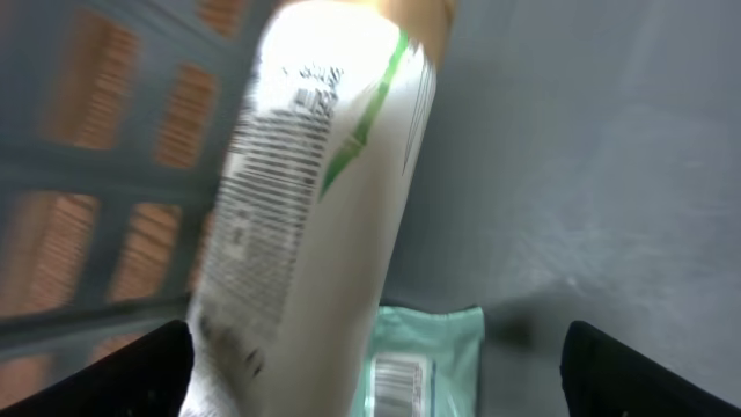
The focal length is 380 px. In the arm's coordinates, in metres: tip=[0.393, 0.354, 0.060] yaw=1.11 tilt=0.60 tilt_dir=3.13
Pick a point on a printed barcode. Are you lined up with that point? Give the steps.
Printed barcode: pixel (400, 370)
Going straight down, the gripper lands at: (393, 321)
Offset right in the image ≈ 0.004 m
Offset up in the image ≈ -0.014 m
Image right, in the arm's axes = (cos(yaw), sin(yaw)) = (cos(1.11), sin(1.11)) = (0.445, 0.896)
Image up, in the arm's axes = (-sin(yaw), cos(yaw)) = (-0.896, 0.445)
Move = offset right × image right + offset up × image up = 0.004 × (0.445, 0.896) + (-0.014) × (-0.896, 0.445) = (0.014, -0.003) m
New position = tip + move = (0.393, 0.354) + (0.014, -0.003) = (0.407, 0.351) m
Length of the move = √(0.014² + (-0.003)²) = 0.014 m
Lined up (within 0.02 m)? 0.014 < 0.02, so yes
